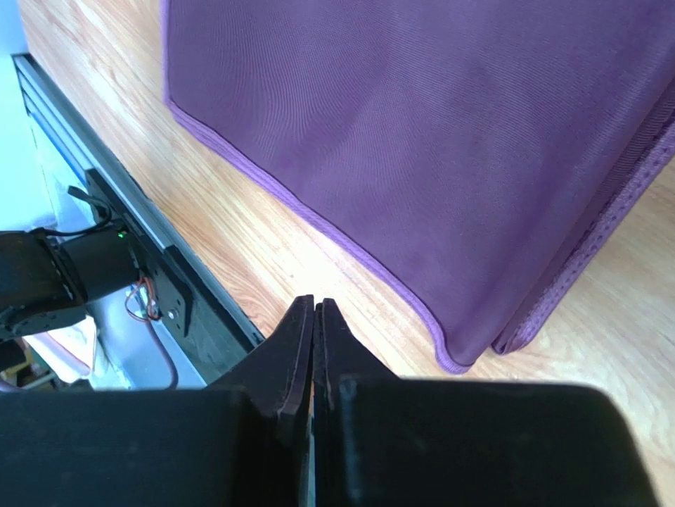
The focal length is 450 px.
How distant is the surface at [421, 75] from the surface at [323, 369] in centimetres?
Roughly 11.2 centimetres.
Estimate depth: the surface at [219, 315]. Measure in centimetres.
Roughly 37.5 centimetres.
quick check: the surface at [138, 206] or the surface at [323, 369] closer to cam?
The surface at [323, 369].
